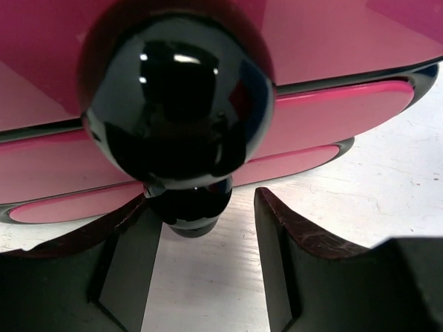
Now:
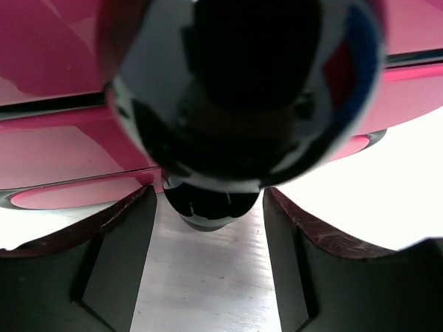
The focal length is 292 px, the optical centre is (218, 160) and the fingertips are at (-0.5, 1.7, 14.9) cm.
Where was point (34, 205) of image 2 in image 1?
[31, 219]
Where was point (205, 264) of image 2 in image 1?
[194, 269]
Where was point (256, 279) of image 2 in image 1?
[243, 282]
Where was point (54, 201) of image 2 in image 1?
[50, 215]
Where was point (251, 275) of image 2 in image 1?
[239, 278]
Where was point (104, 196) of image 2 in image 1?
[97, 208]
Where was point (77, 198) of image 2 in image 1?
[72, 211]
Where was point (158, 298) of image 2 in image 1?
[151, 302]
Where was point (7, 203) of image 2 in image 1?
[5, 218]
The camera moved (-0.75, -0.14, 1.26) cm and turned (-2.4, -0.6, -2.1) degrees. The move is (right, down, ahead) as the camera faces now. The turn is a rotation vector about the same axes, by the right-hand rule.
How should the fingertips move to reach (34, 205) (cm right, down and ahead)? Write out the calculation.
Match in image 1: (31, 219)
Lens distortion: small
Without the rotation = (31, 219) rotated by (2.4, 0.6, 2.1) degrees = (35, 199)
Shift in y = 199 - 205 = -6 px, too small to triangulate
Depth by eye ≈ 13.9 cm
Right of the camera ≈ -8.9 cm
Down from the camera ≈ 2.2 cm
From the fingertips = (right, down, depth) - fingertips = (-8.9, 2.2, 13.9) - (-0.5, 1.7, 14.9) = (-8.4, 0.5, -1.0) cm
Would closing now pinch that exact spot? no
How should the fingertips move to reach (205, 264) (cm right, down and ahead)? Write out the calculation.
Match in image 1: (194, 269)
Lens distortion: small
Without the rotation = (194, 269) rotated by (2.4, 0.6, 2.1) degrees = (194, 254)
Shift in x = 194 - 205 = -11 px
Pixels from centre = 194 - 218 = -24 px
Depth = (focal length * move right - pixels from centre * move ahead) / shift = (292 * (-0.75) - (-24) * 1.26) / (-11) = (-219 - (-30.24)) / (-11) = -188.76 / (-11) = 17.2 cm
Right of the camera = (x - centre x) * depth / focal length = (205 - 218) * 17.2 / 292 = -0.8 cm
Down from the camera = (y - centre y) * depth / focal length = (264 - 160) * 17.2 / 292 = 6.1 cm
From the fingertips = (right, down, depth) - fingertips = (-0.8, 6.1, 17.2) - (-0.5, 1.7, 14.9) = (-0.3, 4.4, 2.3) cm
Would closing now pinch that exact spot? no
